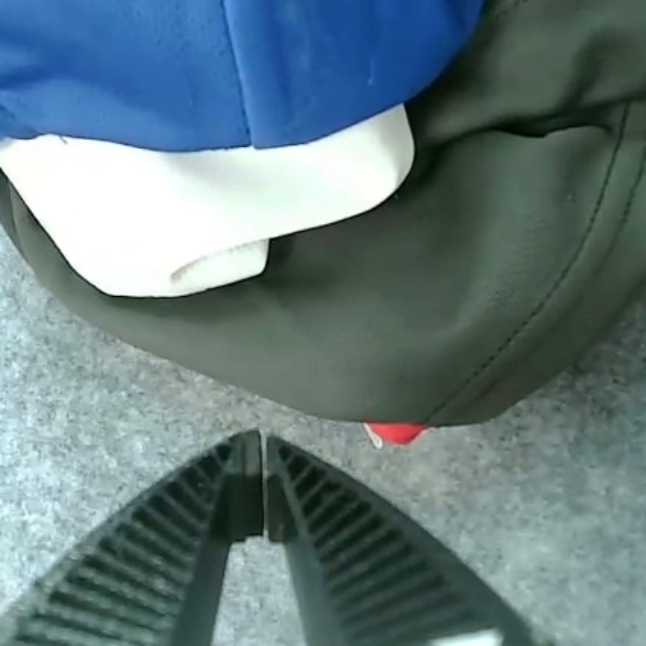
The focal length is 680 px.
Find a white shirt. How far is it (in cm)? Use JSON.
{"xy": [197, 214], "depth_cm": 15.0}
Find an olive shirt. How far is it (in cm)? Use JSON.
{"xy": [529, 260], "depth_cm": 14.7}
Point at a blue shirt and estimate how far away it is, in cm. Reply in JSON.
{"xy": [167, 47], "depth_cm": 11.6}
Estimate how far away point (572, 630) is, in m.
0.18
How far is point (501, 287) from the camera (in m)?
0.15
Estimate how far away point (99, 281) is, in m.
0.17
